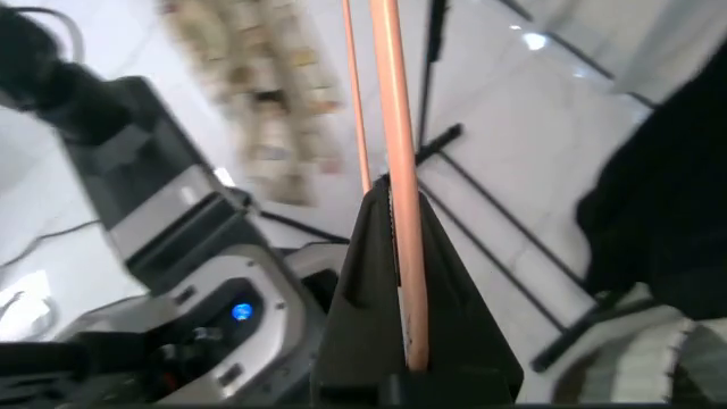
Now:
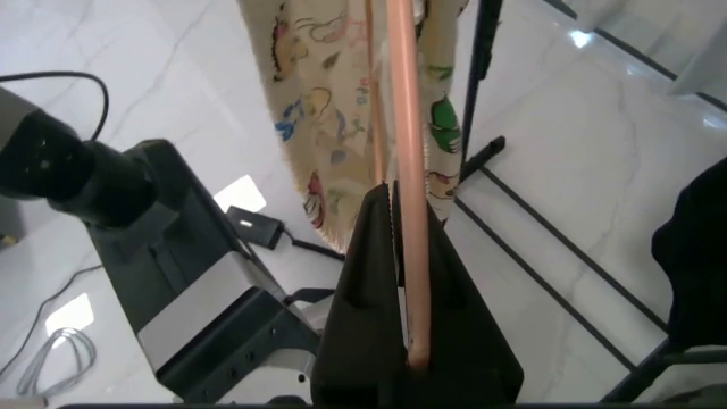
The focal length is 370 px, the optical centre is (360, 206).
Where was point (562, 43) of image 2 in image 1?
[519, 45]
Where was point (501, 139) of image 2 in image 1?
[459, 125]
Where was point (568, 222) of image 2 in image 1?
[515, 202]
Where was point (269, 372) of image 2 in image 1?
[222, 259]
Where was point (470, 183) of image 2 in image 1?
[429, 165]
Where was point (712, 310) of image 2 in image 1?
[612, 255]
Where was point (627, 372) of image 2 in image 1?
[558, 332]
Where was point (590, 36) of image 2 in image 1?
[544, 40]
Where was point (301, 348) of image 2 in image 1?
[253, 244]
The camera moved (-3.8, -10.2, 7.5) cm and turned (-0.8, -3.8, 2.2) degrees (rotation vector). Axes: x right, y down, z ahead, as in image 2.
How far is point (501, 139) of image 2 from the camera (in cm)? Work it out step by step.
Same point in image 1: (459, 125)
Lens distortion: small
Corrected for the turn = (459, 125) rotated by (0.8, 3.8, -2.2) degrees = (483, 114)
Shift in y = 114 - 139 = -25 px
Pixels from centre = 114 - 206 = -92 px
Depth = (focal length * move down - pixels from centre * move ahead) / shift = (370 * (-10.2) - (-92) * 7.5) / (-25) = (-3774 - (-690)) / (-25) = -3084 / (-25) = 123.4 cm
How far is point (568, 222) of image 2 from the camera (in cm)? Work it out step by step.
Same point in image 1: (515, 202)
Lens distortion: small
Corrected for the turn = (515, 202) rotated by (0.8, 3.8, -2.2) degrees = (544, 190)
Shift in y = 190 - 222 = -32 px
Pixels from centre = 190 - 206 = -16 px
Depth = (focal length * move down - pixels from centre * move ahead) / shift = (370 * (-10.2) - (-16) * 7.5) / (-32) = (-3774 - (-120)) / (-32) = -3654 / (-32) = 114.2 cm
